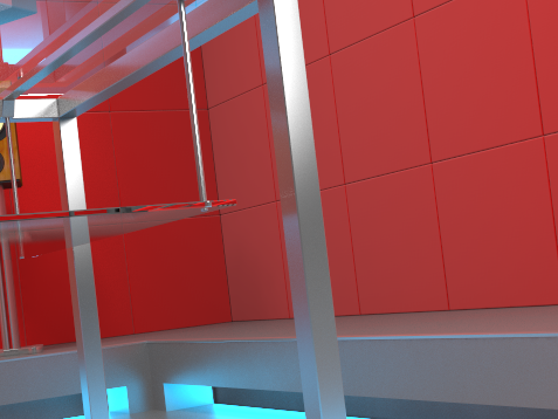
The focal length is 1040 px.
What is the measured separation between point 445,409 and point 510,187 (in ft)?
2.89

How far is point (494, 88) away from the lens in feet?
10.9

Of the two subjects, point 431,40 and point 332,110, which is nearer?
point 431,40

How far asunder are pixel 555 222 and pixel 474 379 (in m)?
1.00

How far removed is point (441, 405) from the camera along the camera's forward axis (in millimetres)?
2687

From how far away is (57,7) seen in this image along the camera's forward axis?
956 millimetres

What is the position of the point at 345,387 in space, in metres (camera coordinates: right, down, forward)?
(0.17, 0.46, 2.69)

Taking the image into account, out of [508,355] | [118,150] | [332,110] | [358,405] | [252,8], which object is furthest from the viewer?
[118,150]

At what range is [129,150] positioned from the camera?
15.2 ft

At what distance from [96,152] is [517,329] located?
8.72 ft

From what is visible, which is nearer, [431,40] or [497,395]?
[497,395]

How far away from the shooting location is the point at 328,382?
0.85 m

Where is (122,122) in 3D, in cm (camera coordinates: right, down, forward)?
(-70, -39, 464)

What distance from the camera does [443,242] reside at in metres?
3.55

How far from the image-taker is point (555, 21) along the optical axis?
122 inches

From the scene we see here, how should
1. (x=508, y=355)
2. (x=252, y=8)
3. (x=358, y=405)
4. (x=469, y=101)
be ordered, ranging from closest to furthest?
(x=252, y=8) → (x=508, y=355) → (x=358, y=405) → (x=469, y=101)

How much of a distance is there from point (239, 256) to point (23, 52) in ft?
11.9

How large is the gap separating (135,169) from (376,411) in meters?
2.09

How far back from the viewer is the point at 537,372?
213 centimetres

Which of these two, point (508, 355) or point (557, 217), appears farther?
point (557, 217)

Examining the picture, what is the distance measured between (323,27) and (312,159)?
3.26 meters

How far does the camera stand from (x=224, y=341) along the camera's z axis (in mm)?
3223

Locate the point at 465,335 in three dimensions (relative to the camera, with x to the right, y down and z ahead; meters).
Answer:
(0.40, 0.27, 2.30)
